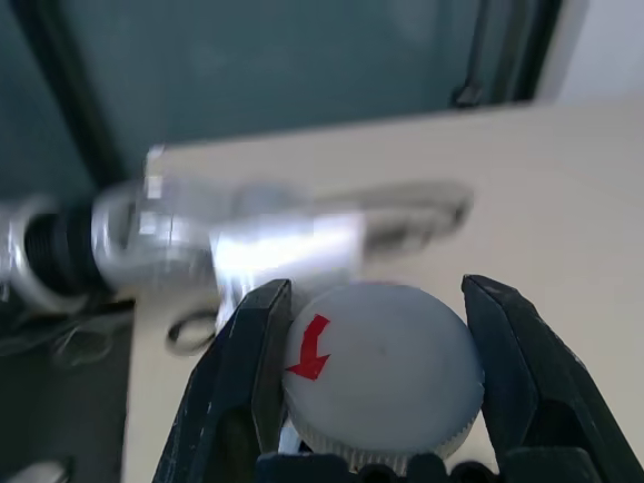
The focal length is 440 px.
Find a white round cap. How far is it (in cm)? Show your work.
Location: (383, 378)
Edges: (286, 367), (481, 386)
Apparent span = √((481 - 286)² + (386 - 367)²) = 196 px
Physical span ≈ 4.7 cm
Distance from the camera = focal length × physical span / apparent span = 440 × 4.7 / 196 = 10.6 cm
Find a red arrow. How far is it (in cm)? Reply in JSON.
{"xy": [310, 364], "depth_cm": 10.6}
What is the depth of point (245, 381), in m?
0.085
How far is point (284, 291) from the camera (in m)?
0.115
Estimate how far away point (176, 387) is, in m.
0.378
